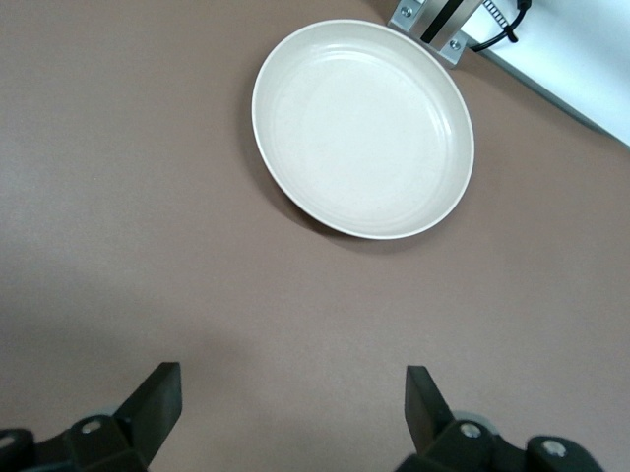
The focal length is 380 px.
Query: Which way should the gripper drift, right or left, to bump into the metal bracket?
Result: Right
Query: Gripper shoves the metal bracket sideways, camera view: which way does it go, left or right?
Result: Right
